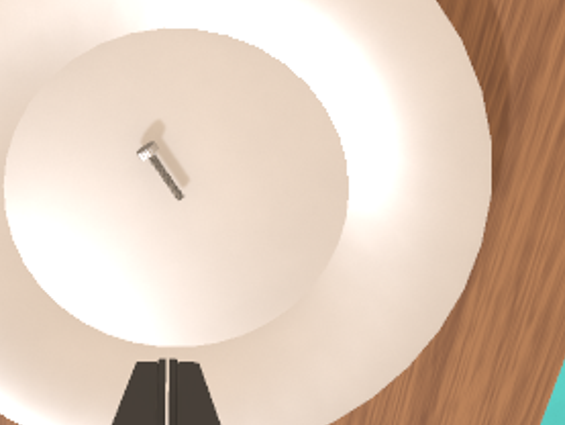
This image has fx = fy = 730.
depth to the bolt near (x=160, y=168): 24.0 cm
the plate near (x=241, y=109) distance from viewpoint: 24.1 cm
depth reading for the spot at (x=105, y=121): 23.6 cm
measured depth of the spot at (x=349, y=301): 27.1 cm
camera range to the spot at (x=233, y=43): 23.2 cm
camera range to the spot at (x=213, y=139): 24.4 cm
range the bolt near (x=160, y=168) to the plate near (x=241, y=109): 3.3 cm
